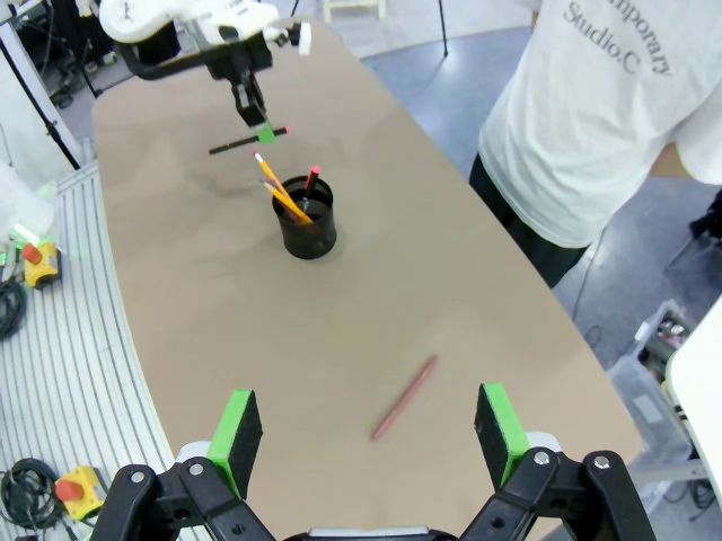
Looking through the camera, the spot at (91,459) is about 58.8 centimeters away.
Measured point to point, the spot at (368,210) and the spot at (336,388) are 28.5 centimeters apart.
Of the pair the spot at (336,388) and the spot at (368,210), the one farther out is the spot at (368,210).
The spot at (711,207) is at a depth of 164.9 centimeters.
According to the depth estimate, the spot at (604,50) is 44.8 centimeters from the camera.
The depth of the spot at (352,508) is 46.3 centimeters.
